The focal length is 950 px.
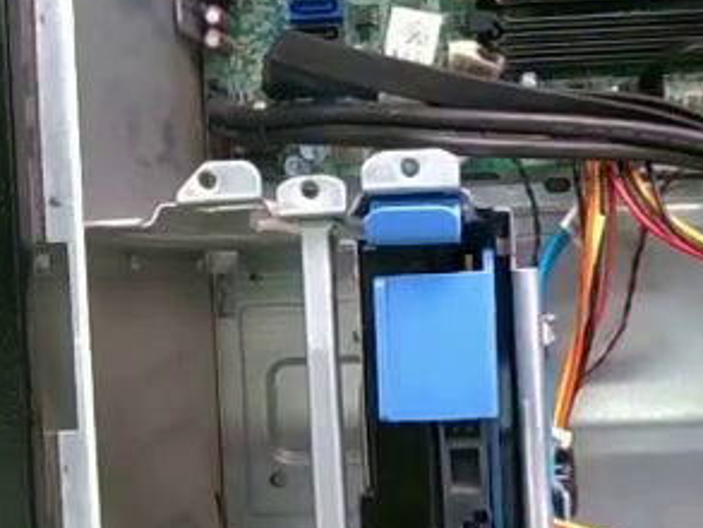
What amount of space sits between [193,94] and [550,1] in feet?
0.388

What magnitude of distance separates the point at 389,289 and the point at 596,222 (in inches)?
3.85

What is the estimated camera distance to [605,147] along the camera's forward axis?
23.7 cm

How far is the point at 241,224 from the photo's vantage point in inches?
8.35

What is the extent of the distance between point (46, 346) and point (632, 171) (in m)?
0.152

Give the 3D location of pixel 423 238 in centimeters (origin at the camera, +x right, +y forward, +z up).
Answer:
(1.3, 16.5, 0.4)

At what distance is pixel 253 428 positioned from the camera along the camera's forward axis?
331mm

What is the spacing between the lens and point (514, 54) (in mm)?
298

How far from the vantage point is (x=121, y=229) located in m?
0.187

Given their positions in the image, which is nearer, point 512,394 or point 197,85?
point 512,394

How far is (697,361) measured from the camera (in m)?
0.313

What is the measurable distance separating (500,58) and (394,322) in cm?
15.2

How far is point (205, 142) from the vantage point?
1.057 feet

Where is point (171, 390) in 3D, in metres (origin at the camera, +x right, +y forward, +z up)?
(-0.051, 0.284, -0.037)

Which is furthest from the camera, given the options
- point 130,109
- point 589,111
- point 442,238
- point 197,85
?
point 197,85

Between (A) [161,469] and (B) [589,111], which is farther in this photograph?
(A) [161,469]

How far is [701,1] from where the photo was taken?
0.962 feet

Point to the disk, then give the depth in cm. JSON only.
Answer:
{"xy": [433, 344], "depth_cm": 16.8}
